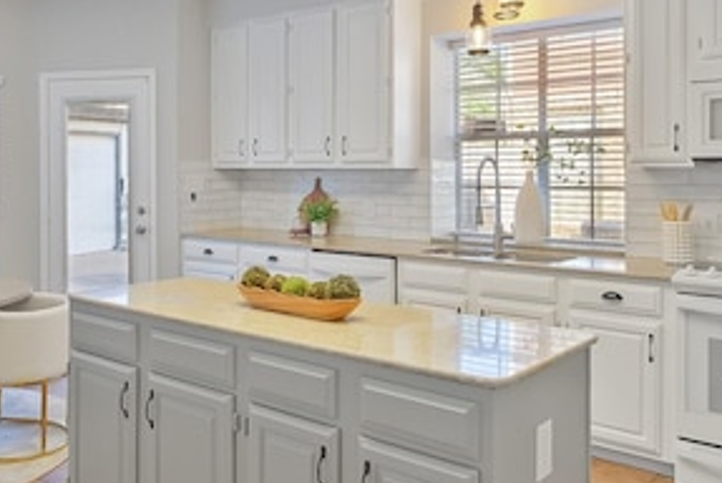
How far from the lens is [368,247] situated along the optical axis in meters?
4.88

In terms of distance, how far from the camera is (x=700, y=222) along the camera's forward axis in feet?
13.6

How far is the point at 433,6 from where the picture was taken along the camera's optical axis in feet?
16.7

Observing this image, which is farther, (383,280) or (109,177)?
(109,177)

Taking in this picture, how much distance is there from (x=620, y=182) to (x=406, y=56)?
149 cm

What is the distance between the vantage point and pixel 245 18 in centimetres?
562

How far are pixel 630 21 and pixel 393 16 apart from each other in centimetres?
148

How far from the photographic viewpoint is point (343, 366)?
2225mm

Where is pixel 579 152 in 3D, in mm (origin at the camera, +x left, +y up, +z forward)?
(-1264, 544, 4740)

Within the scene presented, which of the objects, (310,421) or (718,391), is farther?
(718,391)

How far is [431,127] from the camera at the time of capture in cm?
513

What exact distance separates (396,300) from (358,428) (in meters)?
2.41

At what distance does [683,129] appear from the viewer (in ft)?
12.8

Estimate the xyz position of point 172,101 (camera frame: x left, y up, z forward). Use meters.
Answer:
(1.43, 1.05, 5.69)

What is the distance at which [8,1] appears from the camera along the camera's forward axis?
5.64m

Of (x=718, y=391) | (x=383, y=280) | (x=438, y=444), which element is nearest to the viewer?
(x=438, y=444)

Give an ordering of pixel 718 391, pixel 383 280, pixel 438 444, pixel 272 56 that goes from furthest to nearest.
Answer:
1. pixel 272 56
2. pixel 383 280
3. pixel 718 391
4. pixel 438 444

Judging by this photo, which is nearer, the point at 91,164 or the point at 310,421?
the point at 310,421

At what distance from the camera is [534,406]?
2144 mm

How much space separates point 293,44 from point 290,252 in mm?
1483

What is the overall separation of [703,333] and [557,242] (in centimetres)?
129

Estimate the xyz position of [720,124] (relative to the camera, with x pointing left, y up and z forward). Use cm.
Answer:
(-164, 56, 378)

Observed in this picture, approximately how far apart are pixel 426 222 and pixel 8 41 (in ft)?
11.4
